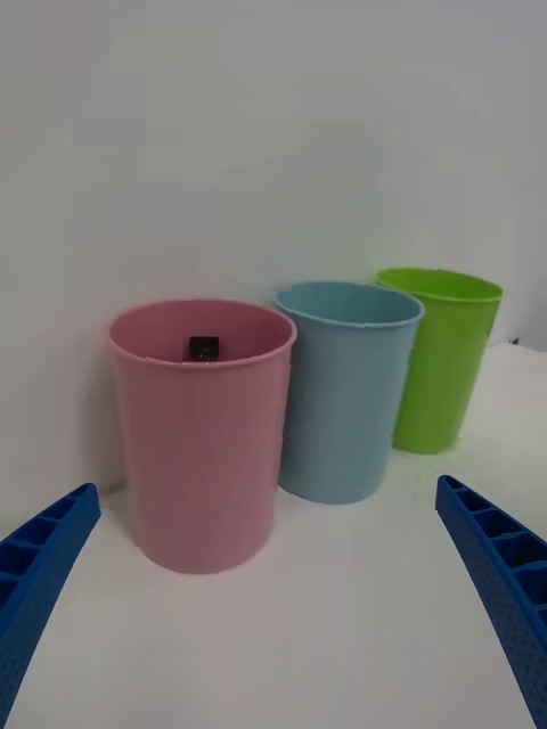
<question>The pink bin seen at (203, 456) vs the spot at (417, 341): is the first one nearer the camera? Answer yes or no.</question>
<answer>Yes.</answer>
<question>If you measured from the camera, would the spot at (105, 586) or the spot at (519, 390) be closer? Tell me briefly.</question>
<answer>Looks like the spot at (105, 586).</answer>
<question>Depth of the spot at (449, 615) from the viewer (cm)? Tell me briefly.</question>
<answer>Around 38.7 cm.</answer>
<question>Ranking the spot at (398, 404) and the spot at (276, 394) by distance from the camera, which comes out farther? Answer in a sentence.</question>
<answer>That's the spot at (398, 404).</answer>
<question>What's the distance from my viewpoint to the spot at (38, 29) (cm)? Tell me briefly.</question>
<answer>Looks like 32.0 cm.</answer>
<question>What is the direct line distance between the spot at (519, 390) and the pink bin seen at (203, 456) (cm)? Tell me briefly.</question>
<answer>Looks like 66.1 cm.</answer>
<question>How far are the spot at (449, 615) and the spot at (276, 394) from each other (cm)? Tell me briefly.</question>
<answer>24.6 cm</answer>
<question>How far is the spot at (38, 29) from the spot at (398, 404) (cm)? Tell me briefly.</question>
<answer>Looks like 45.9 cm.</answer>
